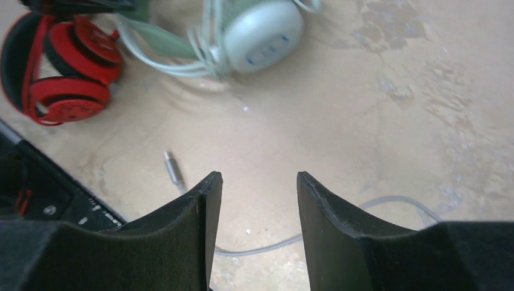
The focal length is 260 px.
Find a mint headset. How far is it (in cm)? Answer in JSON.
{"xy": [252, 36], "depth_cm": 27.1}
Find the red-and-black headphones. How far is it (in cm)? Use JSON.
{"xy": [57, 100], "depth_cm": 32.0}
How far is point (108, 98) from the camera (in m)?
0.367
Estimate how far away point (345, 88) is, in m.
0.341
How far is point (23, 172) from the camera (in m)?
0.393
